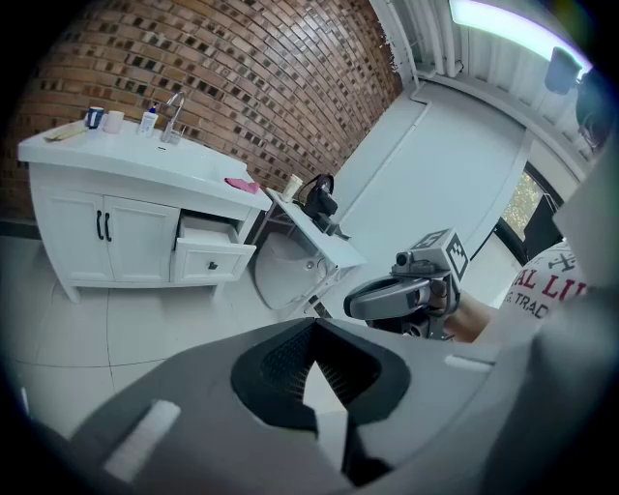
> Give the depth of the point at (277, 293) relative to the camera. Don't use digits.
one hundred seven centimetres
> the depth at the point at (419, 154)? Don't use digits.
one hundred five centimetres
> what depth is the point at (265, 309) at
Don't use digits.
one hundred twelve centimetres
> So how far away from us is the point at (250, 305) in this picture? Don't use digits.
one hundred six centimetres
